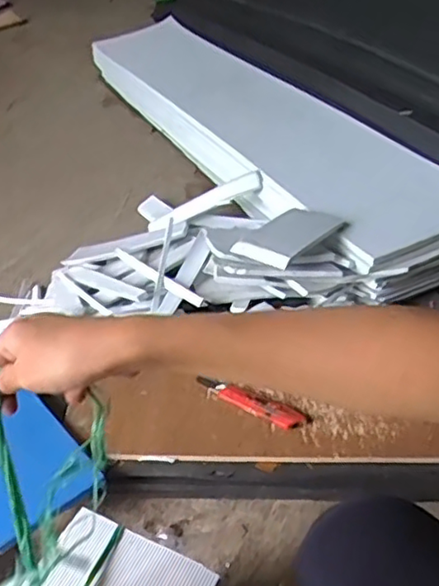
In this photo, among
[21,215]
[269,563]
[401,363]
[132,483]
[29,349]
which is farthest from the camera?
[21,215]

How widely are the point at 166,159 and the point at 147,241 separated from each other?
0.478 meters

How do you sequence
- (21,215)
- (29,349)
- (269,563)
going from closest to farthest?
(29,349) < (269,563) < (21,215)

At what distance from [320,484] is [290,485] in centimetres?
4.0

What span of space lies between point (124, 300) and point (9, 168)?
0.773 meters

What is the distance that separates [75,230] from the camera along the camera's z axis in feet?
4.588

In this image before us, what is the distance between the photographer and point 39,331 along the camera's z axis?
14.96 inches

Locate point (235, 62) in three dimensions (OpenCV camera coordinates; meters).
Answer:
(0.043, -0.610, 1.687)

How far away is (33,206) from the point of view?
59.47 inches

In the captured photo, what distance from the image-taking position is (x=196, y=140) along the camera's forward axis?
1527 mm

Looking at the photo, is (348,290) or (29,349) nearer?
(29,349)

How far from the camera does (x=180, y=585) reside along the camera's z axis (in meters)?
0.534

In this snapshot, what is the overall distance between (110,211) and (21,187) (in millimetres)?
262

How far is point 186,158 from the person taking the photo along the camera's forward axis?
1.650 meters

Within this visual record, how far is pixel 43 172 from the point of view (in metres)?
1.595

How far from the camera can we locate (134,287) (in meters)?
1.056

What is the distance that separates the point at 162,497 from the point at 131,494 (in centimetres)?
4.4

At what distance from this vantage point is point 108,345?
36.3 cm

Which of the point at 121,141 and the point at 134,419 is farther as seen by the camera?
the point at 121,141

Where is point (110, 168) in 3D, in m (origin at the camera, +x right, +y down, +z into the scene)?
(-0.271, -0.309, 1.579)

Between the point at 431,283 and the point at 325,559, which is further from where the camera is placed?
the point at 431,283

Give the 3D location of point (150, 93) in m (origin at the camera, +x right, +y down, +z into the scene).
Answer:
(-0.186, -0.537, 1.718)

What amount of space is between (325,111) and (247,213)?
1.027 ft
